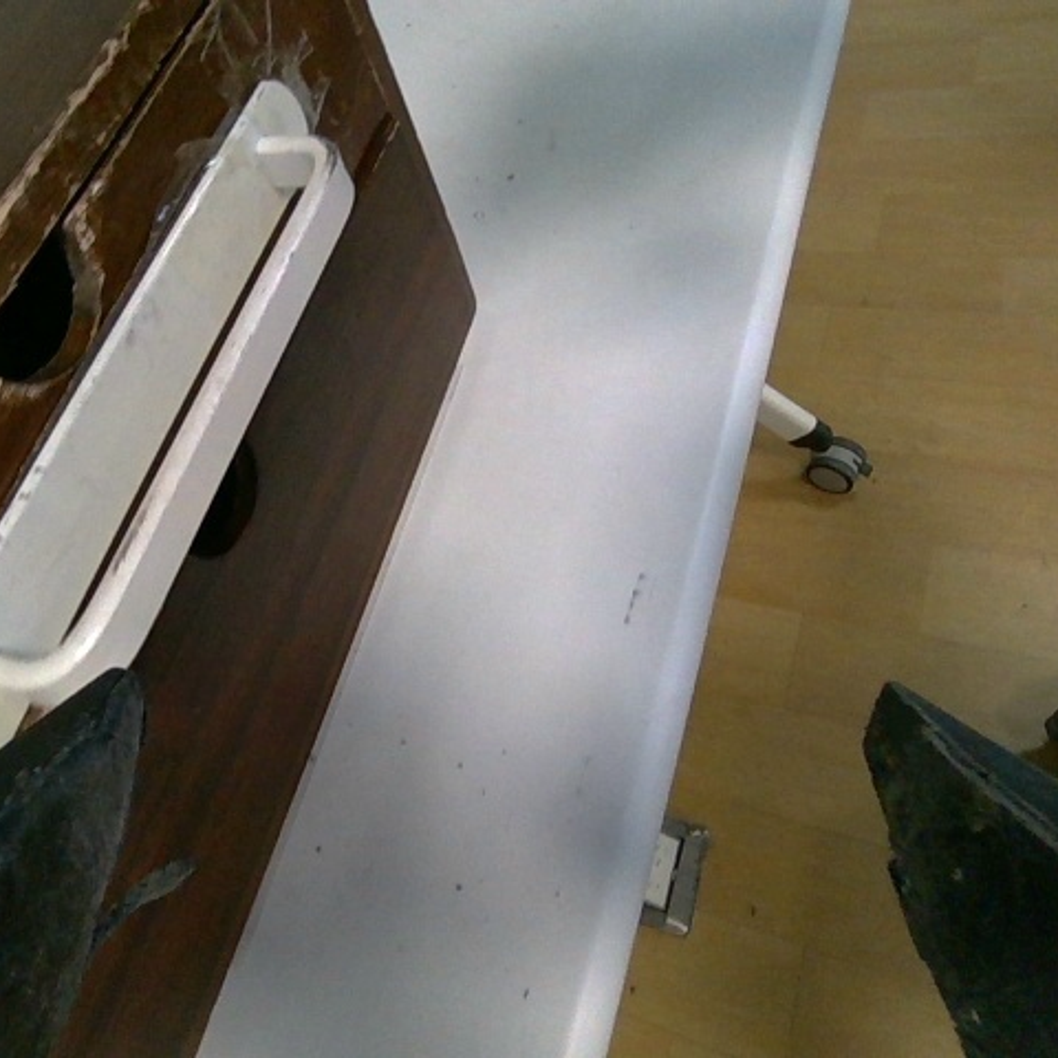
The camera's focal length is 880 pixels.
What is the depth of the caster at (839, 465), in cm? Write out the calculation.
Real span ≈ 6.7 cm
Endpoints: (816, 486), (861, 447)
Apparent span = √((861 − 816)² + (486 − 447)²) = 60 px
Distance from the camera = focal length × real span ÷ apparent span = 880 × 6.7 ÷ 60 = 98.3 cm
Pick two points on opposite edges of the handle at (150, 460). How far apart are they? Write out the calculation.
Real span ≈ 3.9 cm
Endpoints: (64, 411), (212, 495)
Apparent span = √((212 − 64)² + (495 − 411)²) = 170 px
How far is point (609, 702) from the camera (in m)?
0.302
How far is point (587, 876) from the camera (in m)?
0.278
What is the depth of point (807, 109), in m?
0.407
